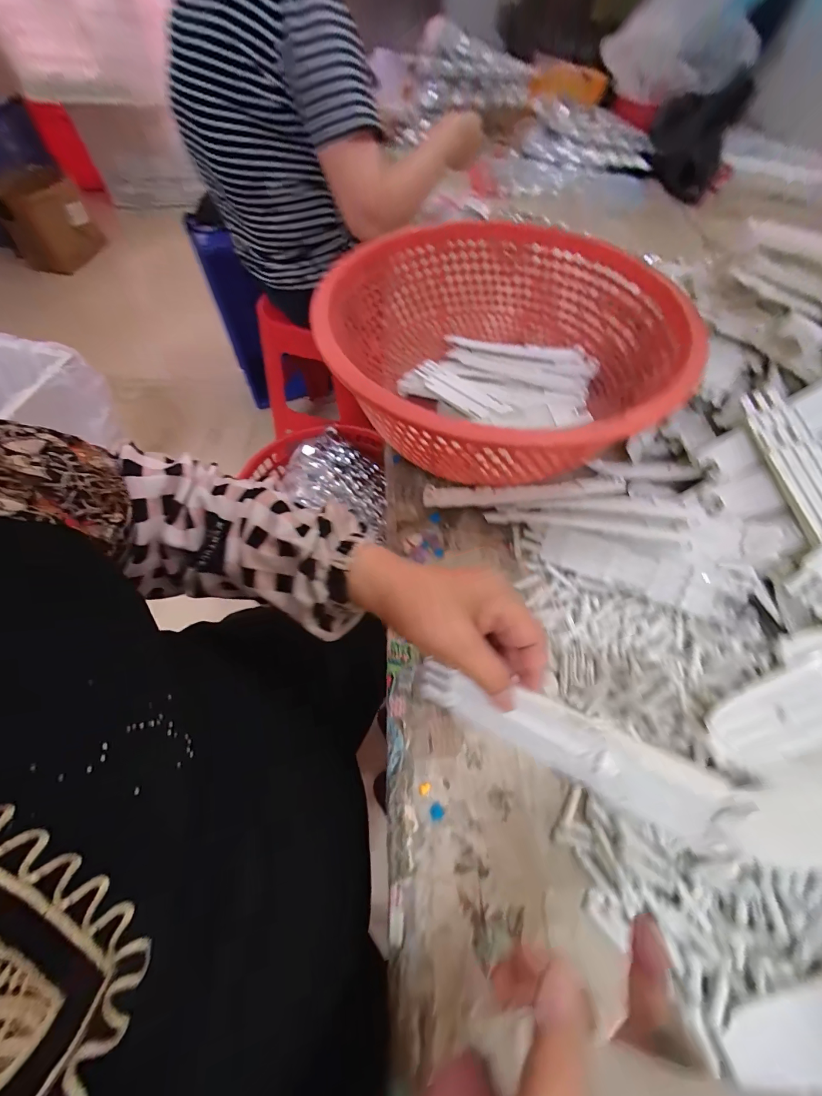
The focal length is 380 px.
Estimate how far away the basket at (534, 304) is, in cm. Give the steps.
Edges: (312, 336), (709, 336)
Actual span: about 46.3 cm
Span in pixels = 709 - 312 = 397 px
Depth = focal length * actual span / span in pixels = 380 * 46.3 / 397 = 44.3 cm
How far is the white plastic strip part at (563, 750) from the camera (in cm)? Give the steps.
Edges: (422, 671), (717, 818)
Actual span: about 20.0 cm
Span in pixels = sqrt((717 - 422)^2 + (818 - 671)^2) = 330 px
Depth = focal length * actual span / span in pixels = 380 * 20.0 / 330 = 23.0 cm
